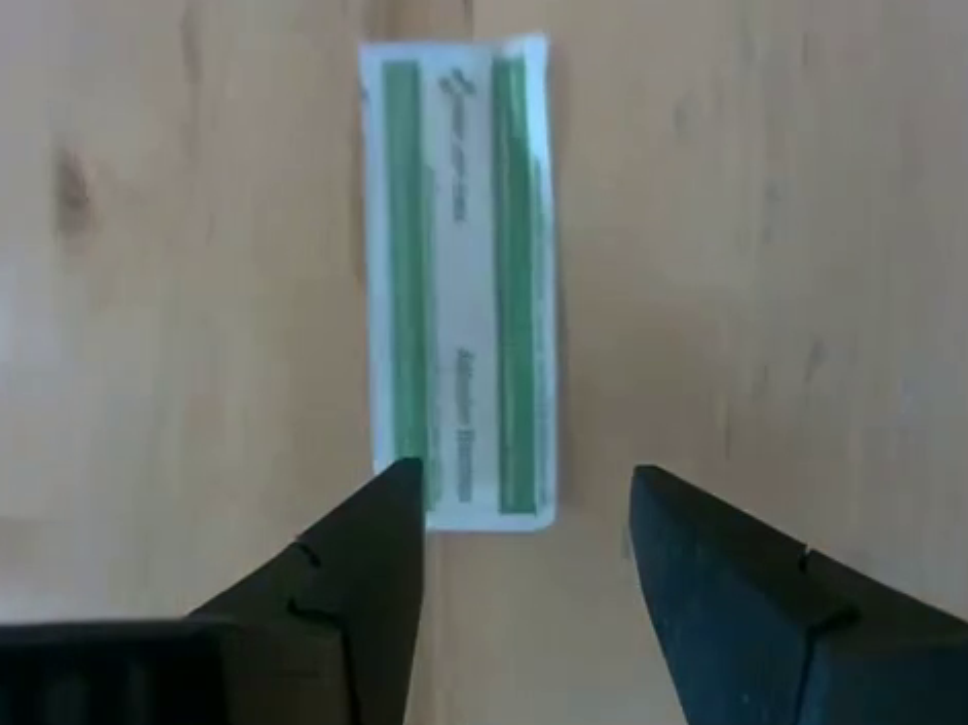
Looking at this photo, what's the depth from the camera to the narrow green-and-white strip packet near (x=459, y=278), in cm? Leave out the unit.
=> 12.6
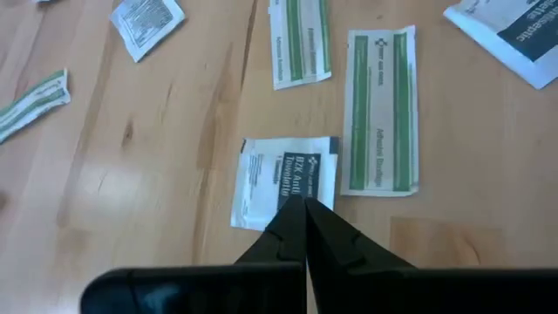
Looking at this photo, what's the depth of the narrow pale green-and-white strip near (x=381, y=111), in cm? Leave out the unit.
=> 14.1
